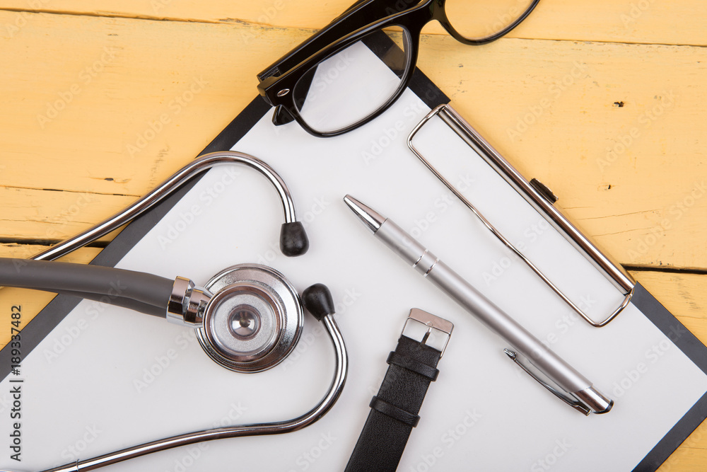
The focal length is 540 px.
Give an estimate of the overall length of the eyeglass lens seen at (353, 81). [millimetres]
I'd put the eyeglass lens seen at (353, 81) at 55 millimetres.
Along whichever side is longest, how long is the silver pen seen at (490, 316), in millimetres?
139 millimetres.
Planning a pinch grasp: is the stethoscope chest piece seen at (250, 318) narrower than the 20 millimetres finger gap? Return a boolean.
False
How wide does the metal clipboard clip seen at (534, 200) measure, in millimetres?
About 29 millimetres across.
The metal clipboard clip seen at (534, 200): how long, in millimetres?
Roughly 116 millimetres.
